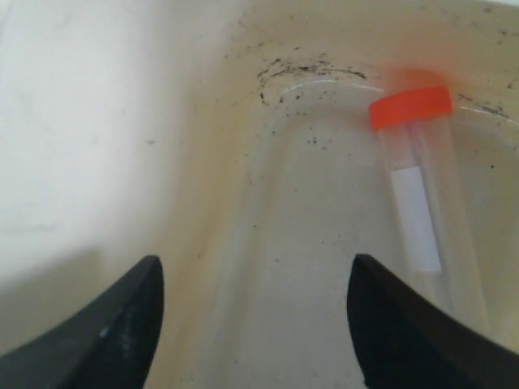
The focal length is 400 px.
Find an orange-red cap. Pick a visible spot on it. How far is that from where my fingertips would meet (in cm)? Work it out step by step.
Where the fingertips would meet: pixel (256, 283), depth ~ 12.0 cm
Orange-red cap: pixel (430, 101), depth ~ 17.8 cm
Forward = object depth - fingertip depth = 17.8 - 12.0 = 5.8 cm
Right of the fingertips ~ 7.7 cm
Down from the fingertips ~ -6.5 cm
Straight-line distance = sqrt(forward**2 + right**2 + down**2) = sqrt(5.8**2 + 7.7**2 + (-6.5)**2) = 11.6 cm
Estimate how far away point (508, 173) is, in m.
0.181
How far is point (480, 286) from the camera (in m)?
0.185
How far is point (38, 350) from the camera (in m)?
0.069
